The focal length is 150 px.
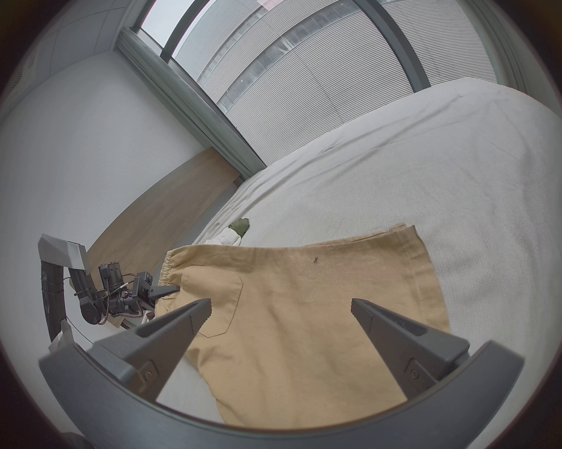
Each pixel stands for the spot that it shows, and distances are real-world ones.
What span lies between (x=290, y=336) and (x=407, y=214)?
0.211 metres

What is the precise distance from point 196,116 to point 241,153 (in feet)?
1.728

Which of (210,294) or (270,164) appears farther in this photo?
(270,164)

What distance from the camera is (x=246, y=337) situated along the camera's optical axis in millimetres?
178

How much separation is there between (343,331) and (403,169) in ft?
0.919

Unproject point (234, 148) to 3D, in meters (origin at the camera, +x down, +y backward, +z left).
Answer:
(-0.662, -1.187, 0.389)

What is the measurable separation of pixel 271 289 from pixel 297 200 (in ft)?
0.850

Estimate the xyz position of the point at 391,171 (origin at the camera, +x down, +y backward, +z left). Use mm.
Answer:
(-102, -239, -213)

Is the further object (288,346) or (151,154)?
(151,154)

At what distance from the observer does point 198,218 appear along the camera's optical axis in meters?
1.027

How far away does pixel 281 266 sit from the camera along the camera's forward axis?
222mm

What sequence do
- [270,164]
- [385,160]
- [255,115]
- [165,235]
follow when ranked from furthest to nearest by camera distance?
[270,164]
[255,115]
[165,235]
[385,160]

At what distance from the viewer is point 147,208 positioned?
2.552 ft

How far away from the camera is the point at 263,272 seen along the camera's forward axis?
234 millimetres

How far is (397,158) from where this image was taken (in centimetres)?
25.0

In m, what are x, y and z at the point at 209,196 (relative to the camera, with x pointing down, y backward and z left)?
(-0.229, -1.122, 0.555)

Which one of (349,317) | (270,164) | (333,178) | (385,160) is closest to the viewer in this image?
(349,317)

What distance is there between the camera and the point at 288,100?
905 millimetres

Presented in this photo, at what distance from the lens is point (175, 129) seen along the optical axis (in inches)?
42.16

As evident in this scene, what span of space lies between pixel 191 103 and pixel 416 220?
61.11 inches

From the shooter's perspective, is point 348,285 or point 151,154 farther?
point 151,154

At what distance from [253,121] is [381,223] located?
129.5 centimetres

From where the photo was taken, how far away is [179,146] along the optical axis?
1078mm
